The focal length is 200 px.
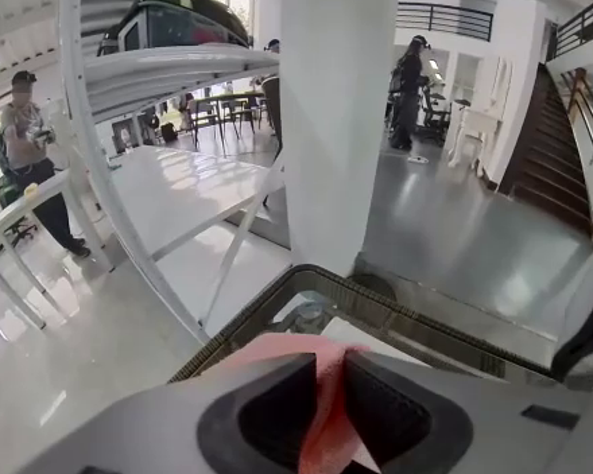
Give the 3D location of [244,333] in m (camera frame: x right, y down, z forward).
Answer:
(-0.071, 0.126, 0.251)

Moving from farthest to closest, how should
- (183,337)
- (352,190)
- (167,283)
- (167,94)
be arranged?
1. (167,94)
2. (183,337)
3. (352,190)
4. (167,283)

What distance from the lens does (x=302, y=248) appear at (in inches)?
29.67

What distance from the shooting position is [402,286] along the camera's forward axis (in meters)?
0.789

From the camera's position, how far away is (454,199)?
1.402 meters

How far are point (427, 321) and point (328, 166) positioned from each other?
0.432 metres

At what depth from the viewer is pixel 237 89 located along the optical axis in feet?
10.543

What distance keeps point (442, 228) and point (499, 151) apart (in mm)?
1473

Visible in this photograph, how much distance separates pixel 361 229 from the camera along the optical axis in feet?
2.589

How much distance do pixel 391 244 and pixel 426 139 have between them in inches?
125.46

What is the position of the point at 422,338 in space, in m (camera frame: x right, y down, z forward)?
(0.167, 0.138, 0.220)

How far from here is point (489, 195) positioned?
4.812 ft

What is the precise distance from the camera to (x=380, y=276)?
84.4 cm

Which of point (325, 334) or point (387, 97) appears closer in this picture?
point (325, 334)

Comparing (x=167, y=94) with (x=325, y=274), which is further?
(x=167, y=94)

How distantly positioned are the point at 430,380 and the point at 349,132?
0.506 m

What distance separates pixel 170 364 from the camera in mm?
754

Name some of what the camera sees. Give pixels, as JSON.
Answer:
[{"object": "white rack post", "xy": [76, 66]}, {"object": "cloth", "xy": [329, 423]}]
